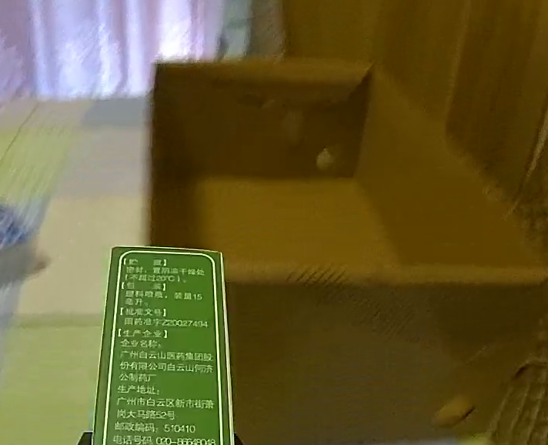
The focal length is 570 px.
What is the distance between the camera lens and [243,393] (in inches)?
11.23

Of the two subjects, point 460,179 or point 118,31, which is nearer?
point 460,179

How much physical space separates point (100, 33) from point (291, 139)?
1.141 meters

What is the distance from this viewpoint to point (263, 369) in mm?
278

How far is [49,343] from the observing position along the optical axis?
36.9 centimetres

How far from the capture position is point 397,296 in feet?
0.867

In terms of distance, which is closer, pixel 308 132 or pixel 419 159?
pixel 419 159

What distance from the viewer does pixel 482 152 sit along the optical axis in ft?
3.146

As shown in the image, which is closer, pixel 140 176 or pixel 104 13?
pixel 140 176

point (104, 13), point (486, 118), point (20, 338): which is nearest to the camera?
point (20, 338)

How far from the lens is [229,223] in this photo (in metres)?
0.522

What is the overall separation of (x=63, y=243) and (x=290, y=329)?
0.281m

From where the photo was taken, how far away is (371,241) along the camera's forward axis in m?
0.523

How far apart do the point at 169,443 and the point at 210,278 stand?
43 mm

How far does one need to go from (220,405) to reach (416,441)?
0.868 ft

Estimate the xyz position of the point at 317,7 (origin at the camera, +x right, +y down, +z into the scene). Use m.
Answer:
(0.070, -0.301, 0.771)

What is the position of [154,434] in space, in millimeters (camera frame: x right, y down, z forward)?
(-21, 39, 99)

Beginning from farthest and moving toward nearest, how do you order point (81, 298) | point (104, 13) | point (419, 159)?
1. point (104, 13)
2. point (419, 159)
3. point (81, 298)

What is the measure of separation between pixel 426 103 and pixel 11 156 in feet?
2.024

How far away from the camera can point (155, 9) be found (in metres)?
1.492

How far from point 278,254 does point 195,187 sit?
0.129 m

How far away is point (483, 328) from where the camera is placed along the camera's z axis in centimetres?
28.4

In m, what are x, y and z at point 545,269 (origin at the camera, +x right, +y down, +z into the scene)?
(0.144, 0.019, 0.280)
